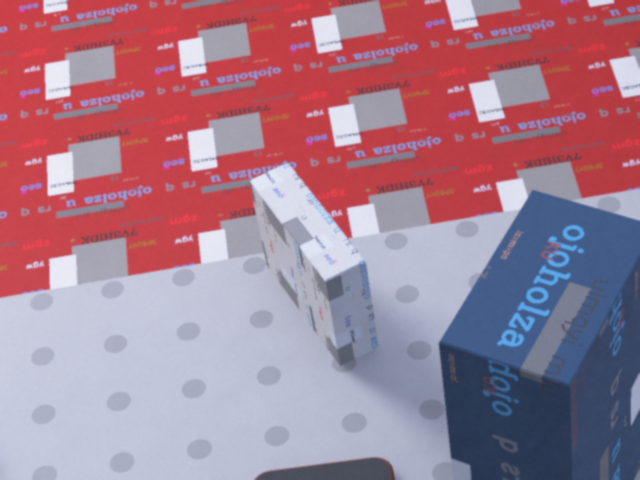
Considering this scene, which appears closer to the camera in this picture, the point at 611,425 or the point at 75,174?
the point at 611,425

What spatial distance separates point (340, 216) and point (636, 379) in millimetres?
1476

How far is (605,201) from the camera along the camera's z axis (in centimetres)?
104.4

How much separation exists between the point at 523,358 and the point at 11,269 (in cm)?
163.9

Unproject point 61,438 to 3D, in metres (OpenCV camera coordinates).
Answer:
(-0.141, 0.109, 0.971)

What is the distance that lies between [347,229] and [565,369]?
5.092ft

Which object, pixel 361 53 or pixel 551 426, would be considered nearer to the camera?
pixel 551 426

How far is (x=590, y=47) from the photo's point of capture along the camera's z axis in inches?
97.76

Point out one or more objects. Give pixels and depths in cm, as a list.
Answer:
- box (315,263): 93.9 cm

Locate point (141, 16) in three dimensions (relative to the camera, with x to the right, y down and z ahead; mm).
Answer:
(-266, -334, 2647)

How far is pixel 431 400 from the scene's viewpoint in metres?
0.959

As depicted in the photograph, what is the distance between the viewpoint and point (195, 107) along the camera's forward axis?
2494mm

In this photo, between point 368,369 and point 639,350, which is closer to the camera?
point 639,350

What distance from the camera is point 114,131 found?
248.0 centimetres

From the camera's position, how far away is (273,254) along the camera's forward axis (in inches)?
39.85

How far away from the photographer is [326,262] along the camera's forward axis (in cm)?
93.8

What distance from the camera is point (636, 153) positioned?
2.331m

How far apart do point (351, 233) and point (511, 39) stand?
423mm
